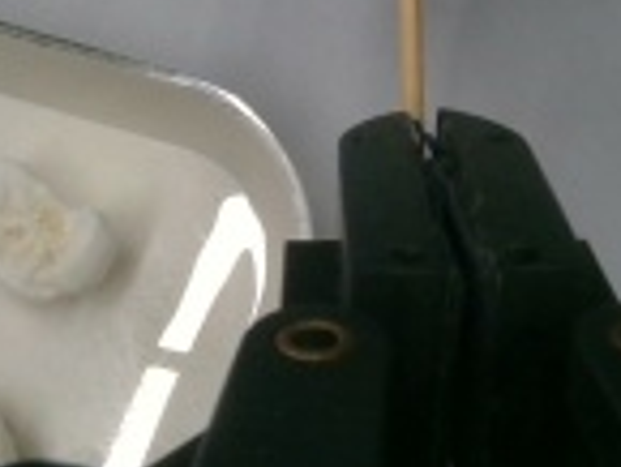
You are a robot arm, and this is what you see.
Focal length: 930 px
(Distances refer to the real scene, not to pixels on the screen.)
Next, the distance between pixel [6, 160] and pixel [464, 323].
102 mm.
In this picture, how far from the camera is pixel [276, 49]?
172 mm.
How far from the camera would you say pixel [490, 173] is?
94 mm.
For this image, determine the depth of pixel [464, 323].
83 mm.
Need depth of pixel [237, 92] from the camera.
171 mm.
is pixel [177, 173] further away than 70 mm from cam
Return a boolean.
True
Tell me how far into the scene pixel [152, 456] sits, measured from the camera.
158 mm.
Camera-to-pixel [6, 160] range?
159 mm.
